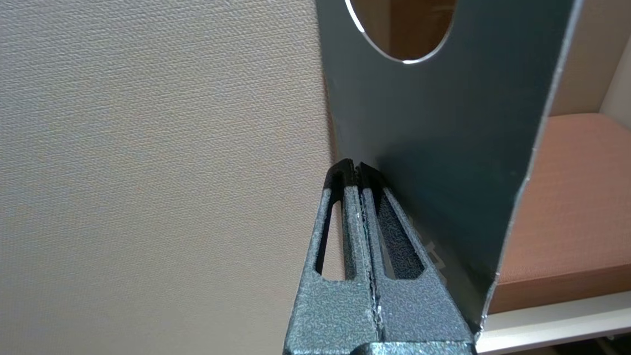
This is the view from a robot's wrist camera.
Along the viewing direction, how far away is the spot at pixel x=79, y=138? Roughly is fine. The distance from the camera to the spot at pixel x=79, y=138 is 16 centimeters.
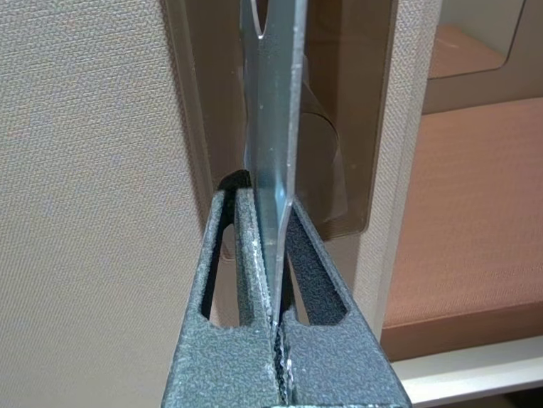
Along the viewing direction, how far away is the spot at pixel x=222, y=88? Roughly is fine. The distance from the camera to the spot at pixel x=222, y=88 is 15 centimeters.
